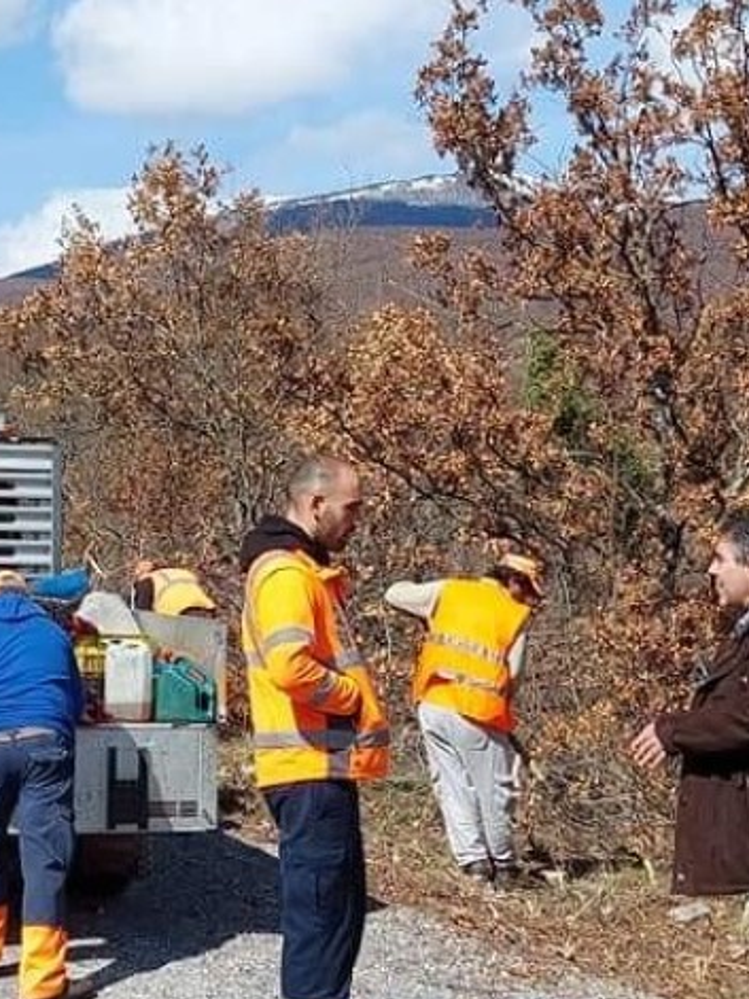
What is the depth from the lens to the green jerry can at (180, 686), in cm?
756.6
